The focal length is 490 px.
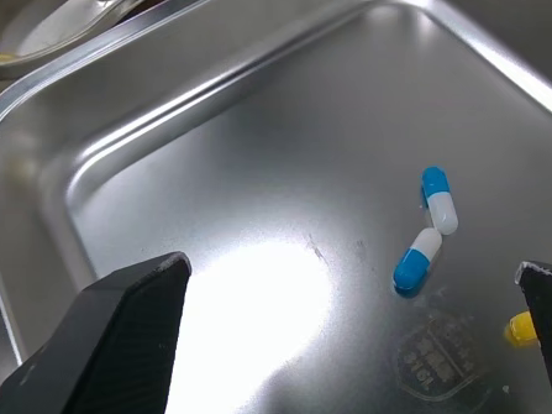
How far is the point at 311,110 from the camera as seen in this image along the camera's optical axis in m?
0.190

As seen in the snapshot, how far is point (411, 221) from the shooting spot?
155mm

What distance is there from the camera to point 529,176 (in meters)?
0.155

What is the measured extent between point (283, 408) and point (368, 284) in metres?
0.044

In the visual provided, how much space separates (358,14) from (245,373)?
15.0cm

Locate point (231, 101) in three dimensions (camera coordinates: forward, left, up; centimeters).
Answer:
(19.8, 1.7, 4.2)

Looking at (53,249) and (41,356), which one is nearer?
(41,356)

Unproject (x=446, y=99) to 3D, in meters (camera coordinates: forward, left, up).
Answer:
(0.180, -0.065, 0.041)

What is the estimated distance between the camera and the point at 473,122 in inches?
6.74

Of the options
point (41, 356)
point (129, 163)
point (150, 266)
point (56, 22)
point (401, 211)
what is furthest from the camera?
point (56, 22)

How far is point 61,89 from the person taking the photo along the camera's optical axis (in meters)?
0.177

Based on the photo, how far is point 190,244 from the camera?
0.539 ft

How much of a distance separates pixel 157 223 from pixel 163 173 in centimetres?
2.2

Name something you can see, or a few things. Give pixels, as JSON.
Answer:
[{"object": "red-yellow capsule", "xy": [520, 330]}]

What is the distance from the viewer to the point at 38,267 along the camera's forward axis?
0.159m

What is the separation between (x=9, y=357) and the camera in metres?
0.129

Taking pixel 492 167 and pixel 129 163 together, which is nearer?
pixel 492 167

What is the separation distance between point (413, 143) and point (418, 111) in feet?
0.052
